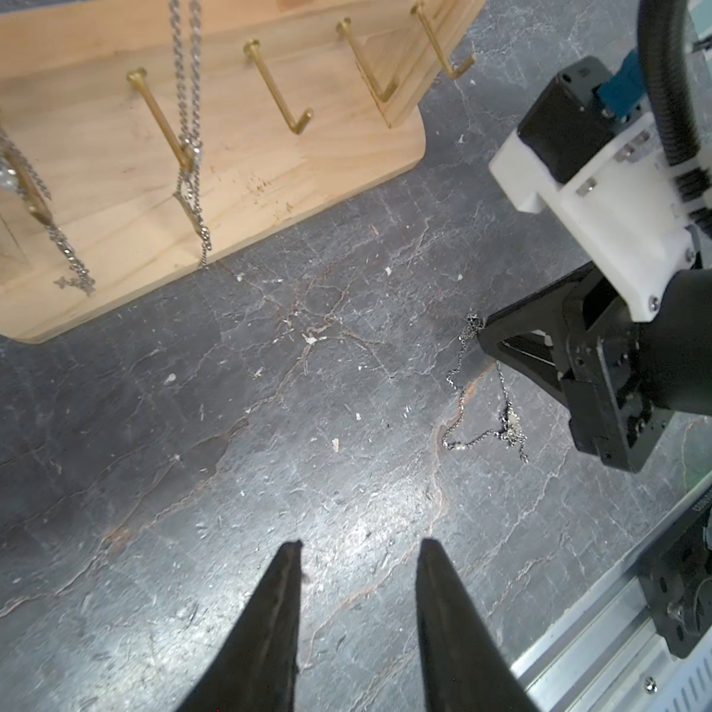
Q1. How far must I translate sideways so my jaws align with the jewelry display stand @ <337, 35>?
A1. Left: 7 millimeters

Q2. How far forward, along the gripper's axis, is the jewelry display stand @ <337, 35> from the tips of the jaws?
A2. 131 millimeters

